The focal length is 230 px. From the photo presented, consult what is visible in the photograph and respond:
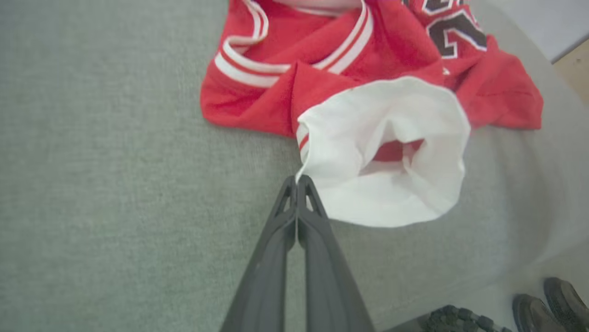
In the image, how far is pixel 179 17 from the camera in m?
0.184

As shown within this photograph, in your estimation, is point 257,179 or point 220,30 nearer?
point 257,179

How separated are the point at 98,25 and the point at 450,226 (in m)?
0.334

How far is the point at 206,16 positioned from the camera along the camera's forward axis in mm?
191

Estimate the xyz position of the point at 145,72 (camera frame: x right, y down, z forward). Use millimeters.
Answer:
(-108, -75, 159)

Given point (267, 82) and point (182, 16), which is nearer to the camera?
point (267, 82)

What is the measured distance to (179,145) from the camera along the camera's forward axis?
0.490 ft

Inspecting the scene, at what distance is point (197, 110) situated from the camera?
16.0 centimetres

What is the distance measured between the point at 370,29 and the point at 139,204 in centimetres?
21.9

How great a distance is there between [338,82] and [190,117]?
0.105 m

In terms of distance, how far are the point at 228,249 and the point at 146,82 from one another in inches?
5.15

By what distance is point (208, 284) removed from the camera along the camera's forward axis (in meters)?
0.137

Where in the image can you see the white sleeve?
(382, 151)

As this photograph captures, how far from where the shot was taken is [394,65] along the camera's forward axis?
190mm

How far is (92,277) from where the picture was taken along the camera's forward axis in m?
0.121

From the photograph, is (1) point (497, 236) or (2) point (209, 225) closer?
(2) point (209, 225)

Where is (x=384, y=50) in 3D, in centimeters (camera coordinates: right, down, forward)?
(7.7, -10.9, 19.1)

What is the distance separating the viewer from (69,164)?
0.426ft
